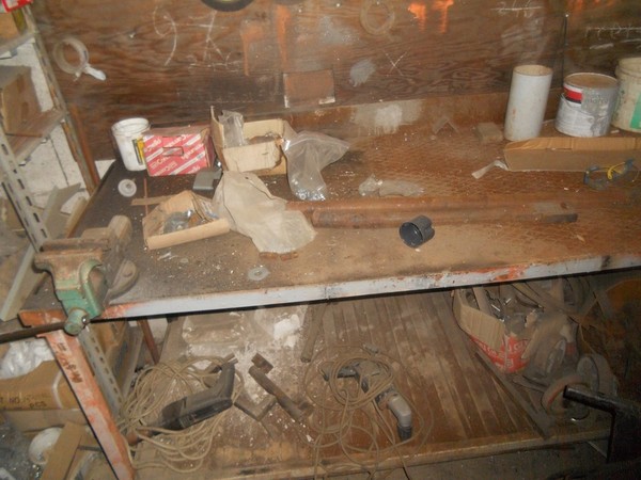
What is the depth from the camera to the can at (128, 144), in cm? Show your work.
Edge pixels: (130, 117), (130, 171)
True size across the line of sight ≈ 17.0 cm
Size in pixels = 171 - 117 = 54 px
Focal length ≈ 500 px
Depth = focal length × true size / size in pixels = 500 × 17.0 / 54 = 157.4 cm
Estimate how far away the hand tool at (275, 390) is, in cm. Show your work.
Edge pixels: (251, 361), (307, 416)
True size across the line of sight ≈ 25.6 cm
Size in pixels = √((307 - 251)² + (416 - 361)²) = 78 px
Depth = focal length × true size / size in pixels = 500 × 25.6 / 78 = 164.1 cm
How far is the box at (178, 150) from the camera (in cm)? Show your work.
Edge pixels: (142, 151), (214, 151)
True size across the line of sight ≈ 22.2 cm
Size in pixels = 214 - 142 = 72 px
Depth = focal length × true size / size in pixels = 500 × 22.2 / 72 = 154.2 cm
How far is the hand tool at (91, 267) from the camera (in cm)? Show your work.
Edge pixels: (35, 267), (131, 223)
True size across the line of sight ≈ 20.6 cm
Size in pixels = √((131 - 35)² + (267 - 223)²) = 106 px
Depth = focal length × true size / size in pixels = 500 × 20.6 / 106 = 97.2 cm
